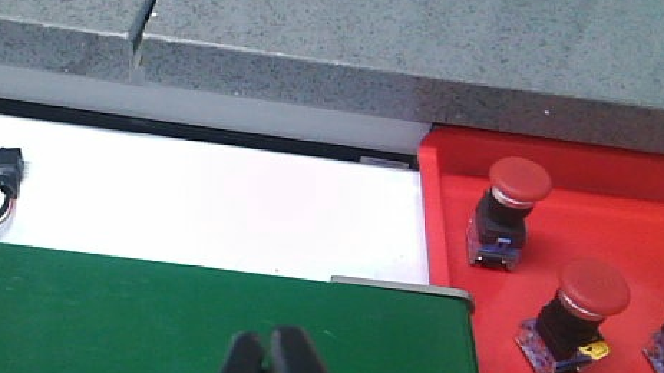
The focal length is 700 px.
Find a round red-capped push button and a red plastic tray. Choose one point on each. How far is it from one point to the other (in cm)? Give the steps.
Round red-capped push button: at (593, 287), depth ≈ 38.4 cm
Red plastic tray: at (647, 213), depth ≈ 53.9 cm
Gap across the image ≈ 11.8 cm
Depth gap = 53.9 - 38.4 = 15.5 cm
Straight-line distance = √(gap across the image² + depth gap²) = √(11.8² + 15.5²) = 19.5 cm
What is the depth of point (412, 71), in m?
0.484
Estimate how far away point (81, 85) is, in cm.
54.0
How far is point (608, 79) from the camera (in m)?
0.497
